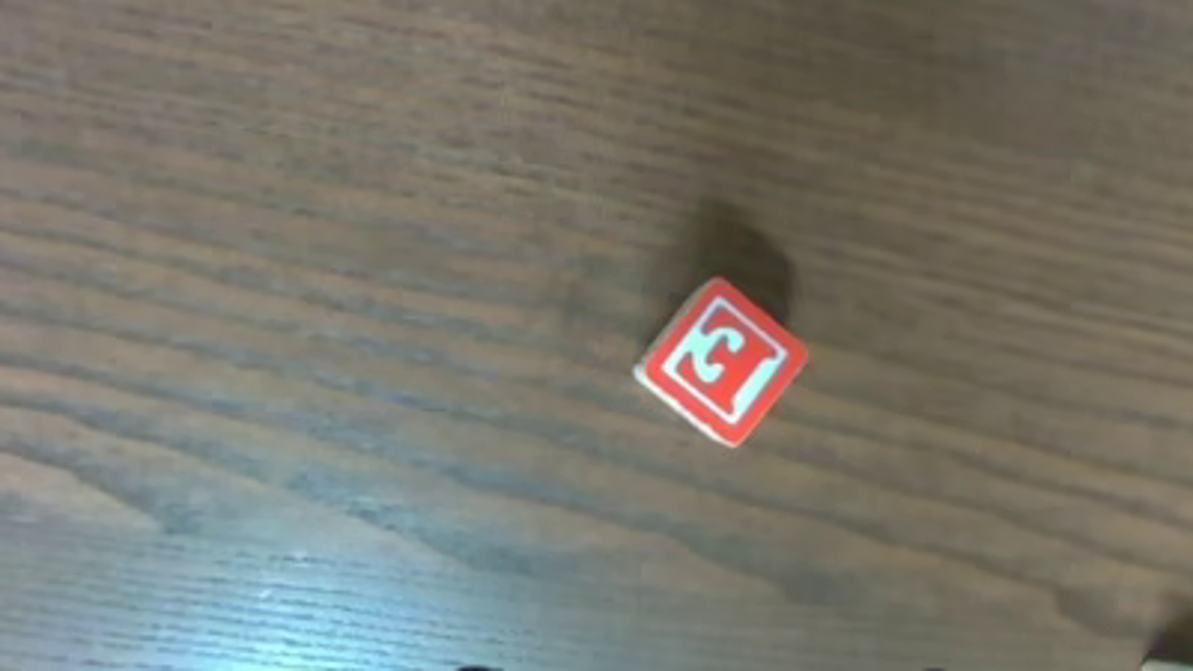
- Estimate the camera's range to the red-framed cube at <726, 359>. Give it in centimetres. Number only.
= 23.0
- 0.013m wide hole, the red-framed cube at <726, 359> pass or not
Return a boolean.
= False
